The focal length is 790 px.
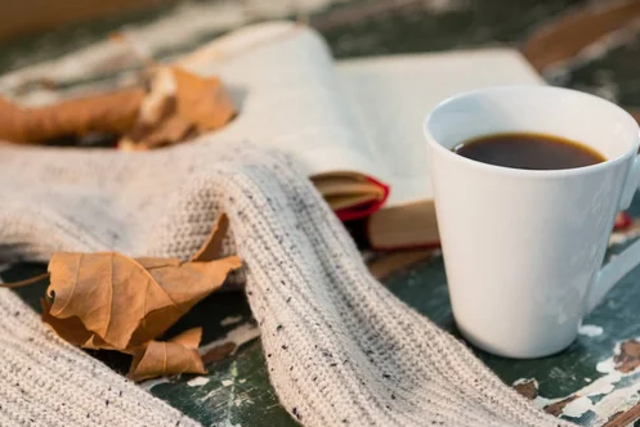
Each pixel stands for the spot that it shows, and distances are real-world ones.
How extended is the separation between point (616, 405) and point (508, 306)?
7 cm

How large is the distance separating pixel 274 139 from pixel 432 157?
7.2 inches

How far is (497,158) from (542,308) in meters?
0.08

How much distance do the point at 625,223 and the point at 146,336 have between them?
12.5 inches

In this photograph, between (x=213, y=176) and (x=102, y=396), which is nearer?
(x=102, y=396)

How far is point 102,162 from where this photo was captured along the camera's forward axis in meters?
0.59

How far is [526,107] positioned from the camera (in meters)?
0.43

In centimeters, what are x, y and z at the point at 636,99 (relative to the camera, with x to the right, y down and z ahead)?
(28, -10, 69)

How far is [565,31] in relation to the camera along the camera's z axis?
829 millimetres

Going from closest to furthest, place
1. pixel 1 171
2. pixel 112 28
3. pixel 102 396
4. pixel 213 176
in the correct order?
pixel 102 396, pixel 213 176, pixel 1 171, pixel 112 28

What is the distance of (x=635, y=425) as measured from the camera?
0.38 meters

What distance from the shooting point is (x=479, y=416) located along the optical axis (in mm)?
358

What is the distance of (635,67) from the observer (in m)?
0.74

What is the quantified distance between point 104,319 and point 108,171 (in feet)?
0.61

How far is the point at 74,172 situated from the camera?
1.94 feet

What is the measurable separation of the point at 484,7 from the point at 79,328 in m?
0.66

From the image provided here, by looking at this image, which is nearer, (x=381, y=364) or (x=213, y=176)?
(x=381, y=364)

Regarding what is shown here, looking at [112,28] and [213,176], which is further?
[112,28]

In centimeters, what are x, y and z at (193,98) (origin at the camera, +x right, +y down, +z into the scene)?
(-10, -9, 61)

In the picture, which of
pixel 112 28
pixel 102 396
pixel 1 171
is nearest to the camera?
pixel 102 396

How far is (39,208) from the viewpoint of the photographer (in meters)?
0.53

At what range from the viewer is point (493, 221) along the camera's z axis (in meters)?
0.37

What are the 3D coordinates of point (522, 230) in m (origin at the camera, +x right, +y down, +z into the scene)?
(0.10, 0.01, 0.37)
